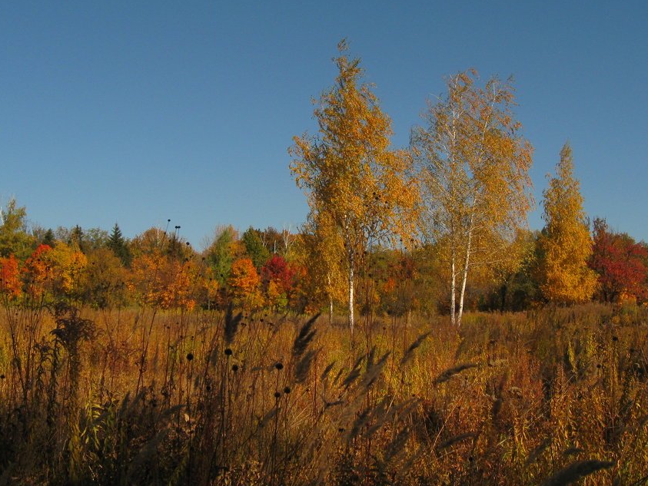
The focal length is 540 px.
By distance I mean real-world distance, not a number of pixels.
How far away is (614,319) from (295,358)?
10636 mm

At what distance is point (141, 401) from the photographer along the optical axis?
3.59m

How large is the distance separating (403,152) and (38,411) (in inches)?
582

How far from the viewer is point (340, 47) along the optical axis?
675 inches

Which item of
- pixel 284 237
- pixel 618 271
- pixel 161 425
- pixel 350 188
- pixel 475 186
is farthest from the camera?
pixel 284 237

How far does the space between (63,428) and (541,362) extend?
19.2 feet

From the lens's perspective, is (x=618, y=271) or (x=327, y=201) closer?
(x=327, y=201)

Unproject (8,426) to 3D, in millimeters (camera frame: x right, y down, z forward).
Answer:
(-1695, 983, 2986)

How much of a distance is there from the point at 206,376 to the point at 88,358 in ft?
9.89

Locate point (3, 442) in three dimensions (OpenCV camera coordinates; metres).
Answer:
(-1.66, 1.04, 2.89)

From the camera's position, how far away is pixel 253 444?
329 centimetres

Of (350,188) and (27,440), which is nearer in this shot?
(27,440)

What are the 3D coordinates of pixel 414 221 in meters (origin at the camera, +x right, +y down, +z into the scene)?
(2.80, -0.67, 16.67)

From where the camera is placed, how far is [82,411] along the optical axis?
3602 millimetres

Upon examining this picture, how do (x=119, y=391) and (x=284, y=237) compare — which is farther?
(x=284, y=237)

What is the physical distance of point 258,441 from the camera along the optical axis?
330 cm

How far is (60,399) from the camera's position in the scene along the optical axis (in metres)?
3.72

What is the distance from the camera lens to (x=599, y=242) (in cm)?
3108

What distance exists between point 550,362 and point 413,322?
8.59 feet

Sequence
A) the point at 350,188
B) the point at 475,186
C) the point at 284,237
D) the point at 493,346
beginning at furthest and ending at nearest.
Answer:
the point at 284,237 > the point at 475,186 > the point at 350,188 > the point at 493,346

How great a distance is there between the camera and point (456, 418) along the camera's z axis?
4169 mm

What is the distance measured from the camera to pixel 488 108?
20.0 m

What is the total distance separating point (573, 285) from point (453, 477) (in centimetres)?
2614
